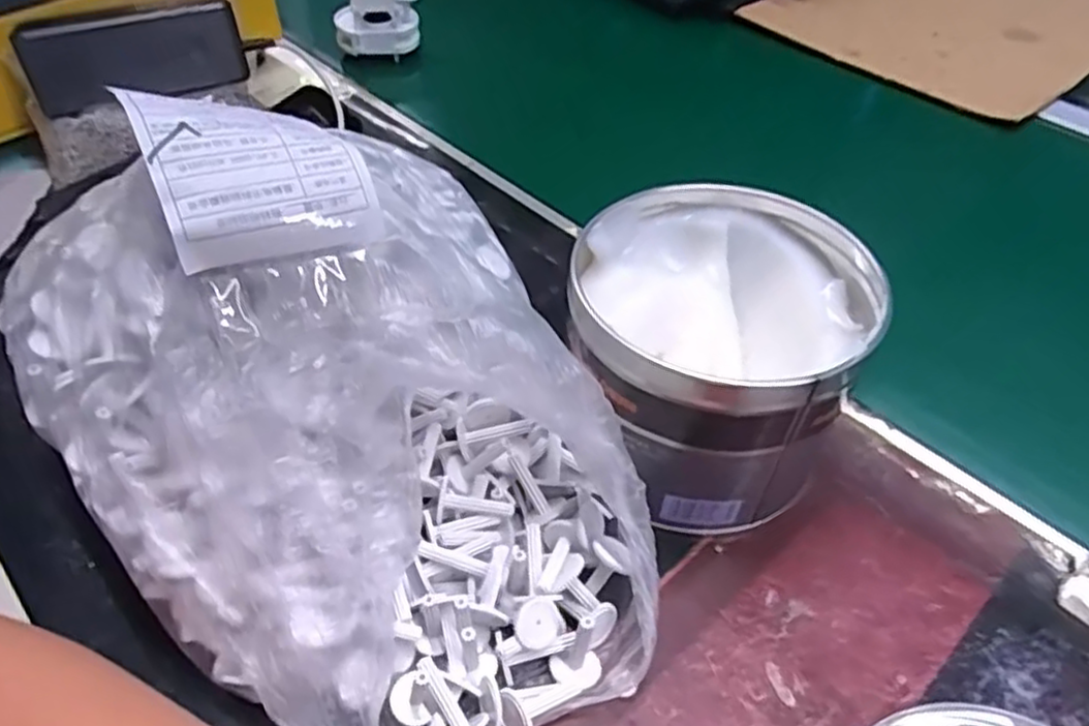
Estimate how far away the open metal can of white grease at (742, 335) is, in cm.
34.0
